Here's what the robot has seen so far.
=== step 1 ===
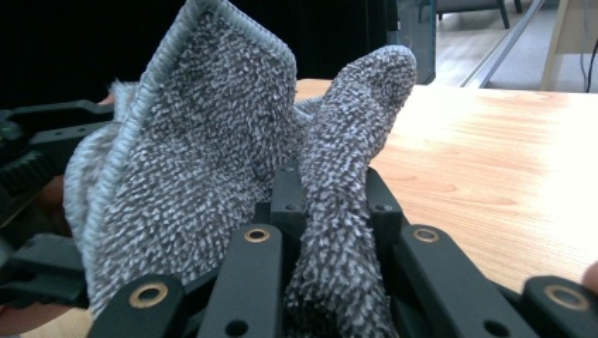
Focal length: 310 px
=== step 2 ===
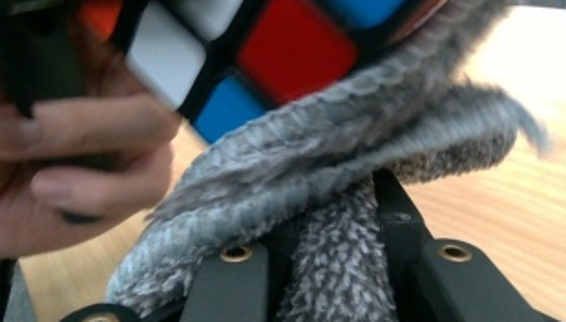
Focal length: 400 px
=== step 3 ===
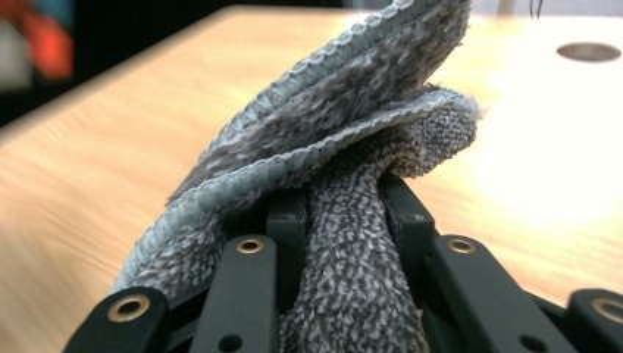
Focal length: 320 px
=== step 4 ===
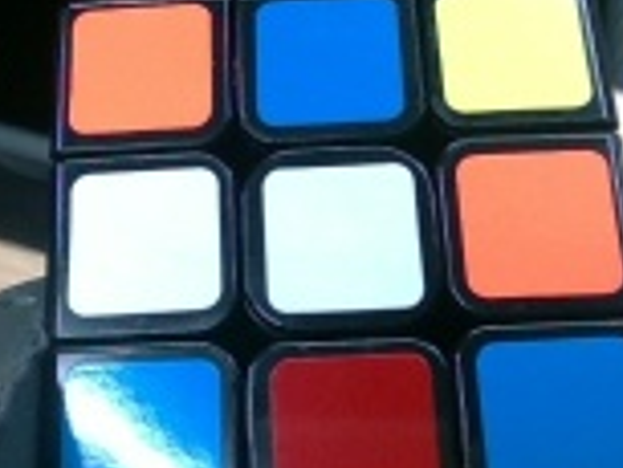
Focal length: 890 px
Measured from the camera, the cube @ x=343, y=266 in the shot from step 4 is 87 millimetres away.
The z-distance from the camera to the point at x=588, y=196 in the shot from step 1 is 262 millimetres.
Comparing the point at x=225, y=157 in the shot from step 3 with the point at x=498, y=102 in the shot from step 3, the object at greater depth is the point at x=498, y=102 in the shot from step 3.
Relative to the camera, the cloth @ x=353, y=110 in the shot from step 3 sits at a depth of 83 millimetres.
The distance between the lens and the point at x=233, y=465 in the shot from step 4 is 80 millimetres.
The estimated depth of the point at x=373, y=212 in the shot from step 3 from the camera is 79 millimetres.
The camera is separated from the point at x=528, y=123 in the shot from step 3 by 248 millimetres.
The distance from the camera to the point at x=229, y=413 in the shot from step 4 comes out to 81 millimetres.
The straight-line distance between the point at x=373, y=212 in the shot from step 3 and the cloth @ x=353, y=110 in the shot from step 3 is 26 millimetres.
